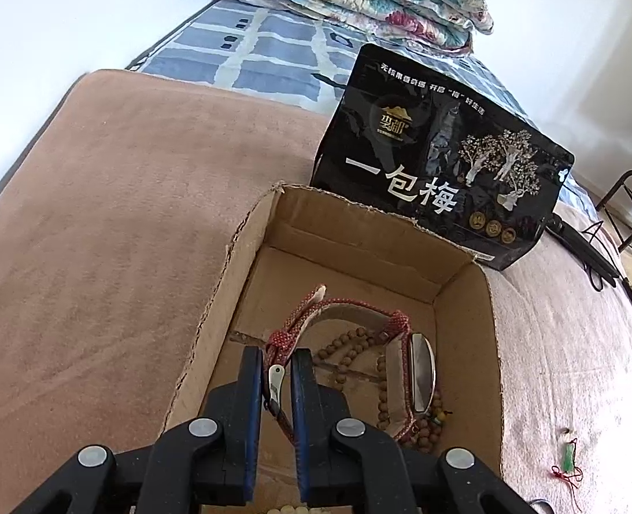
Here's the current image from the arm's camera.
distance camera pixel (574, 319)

The depth is 0.364 metres.

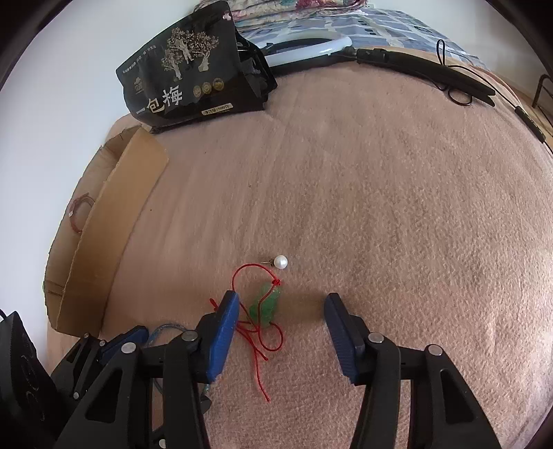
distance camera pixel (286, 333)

The depth is 0.121 metres.

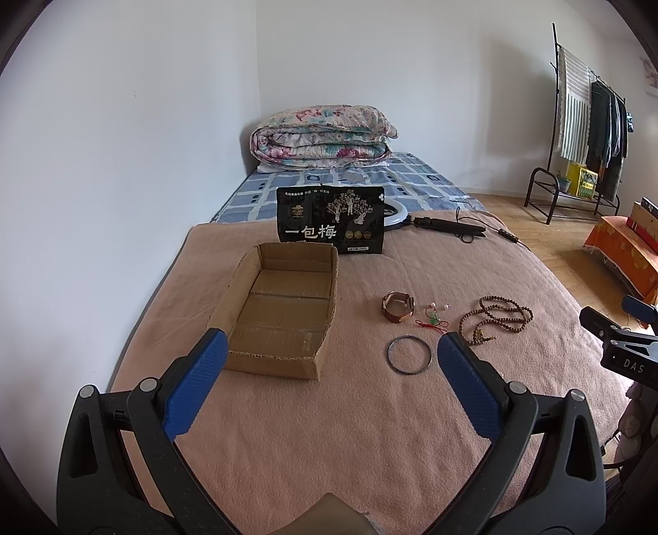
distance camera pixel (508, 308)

The depth is 0.402 metres.

